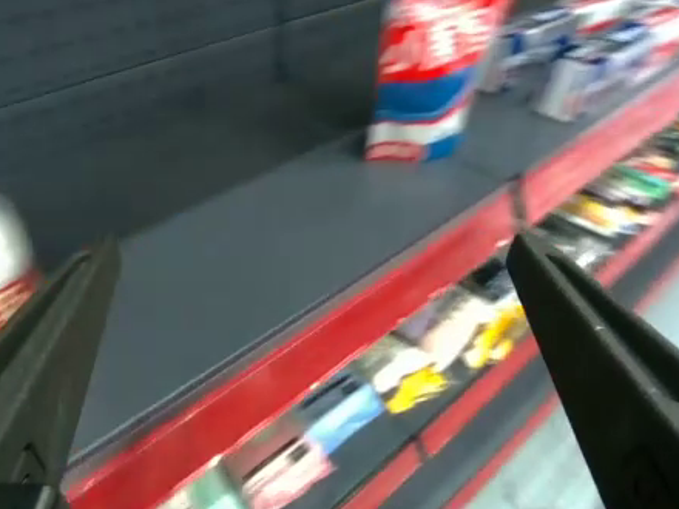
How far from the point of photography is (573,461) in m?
1.235

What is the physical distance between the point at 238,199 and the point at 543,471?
43.97 inches

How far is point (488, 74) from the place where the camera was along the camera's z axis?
0.550m

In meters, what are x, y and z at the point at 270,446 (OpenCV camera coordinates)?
(-0.089, 0.247, 0.639)

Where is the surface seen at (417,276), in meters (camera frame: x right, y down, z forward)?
(0.054, 0.016, 0.368)

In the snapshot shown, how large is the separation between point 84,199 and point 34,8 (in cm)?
16.2

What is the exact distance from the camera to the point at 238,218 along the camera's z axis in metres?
0.392

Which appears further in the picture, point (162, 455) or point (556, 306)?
point (162, 455)

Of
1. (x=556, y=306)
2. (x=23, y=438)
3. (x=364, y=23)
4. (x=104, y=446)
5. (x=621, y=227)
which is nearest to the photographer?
(x=23, y=438)

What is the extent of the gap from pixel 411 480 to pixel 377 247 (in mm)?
841

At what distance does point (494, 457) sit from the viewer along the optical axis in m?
1.106

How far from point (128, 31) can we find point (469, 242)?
0.362m

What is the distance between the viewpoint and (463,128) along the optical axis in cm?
49.9

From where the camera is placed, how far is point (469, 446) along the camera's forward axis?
1.110 metres

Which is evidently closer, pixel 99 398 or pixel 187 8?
pixel 99 398

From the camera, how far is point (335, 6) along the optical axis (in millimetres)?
622

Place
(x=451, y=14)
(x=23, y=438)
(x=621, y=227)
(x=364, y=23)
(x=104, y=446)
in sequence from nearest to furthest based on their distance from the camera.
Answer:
(x=23, y=438)
(x=104, y=446)
(x=451, y=14)
(x=364, y=23)
(x=621, y=227)

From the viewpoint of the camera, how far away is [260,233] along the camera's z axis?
0.378m

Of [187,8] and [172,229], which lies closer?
[172,229]

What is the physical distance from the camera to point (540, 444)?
49.70 inches

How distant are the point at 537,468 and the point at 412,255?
1.069 meters

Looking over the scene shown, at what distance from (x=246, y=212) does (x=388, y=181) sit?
0.392 feet

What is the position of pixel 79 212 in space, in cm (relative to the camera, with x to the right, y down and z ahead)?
(-21.5, -3.5, 39.8)
